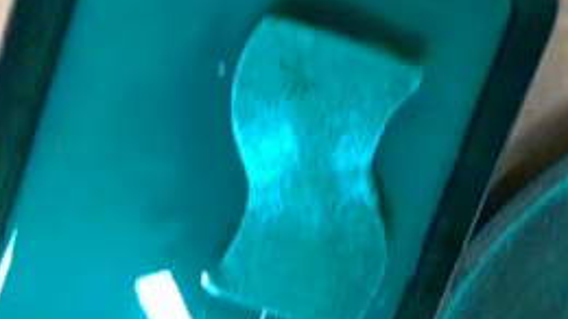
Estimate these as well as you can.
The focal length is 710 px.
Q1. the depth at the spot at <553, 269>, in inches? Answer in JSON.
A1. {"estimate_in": 12.3}

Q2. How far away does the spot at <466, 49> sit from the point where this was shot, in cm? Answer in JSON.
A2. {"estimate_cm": 30.2}

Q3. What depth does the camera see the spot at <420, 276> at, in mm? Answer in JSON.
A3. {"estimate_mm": 311}

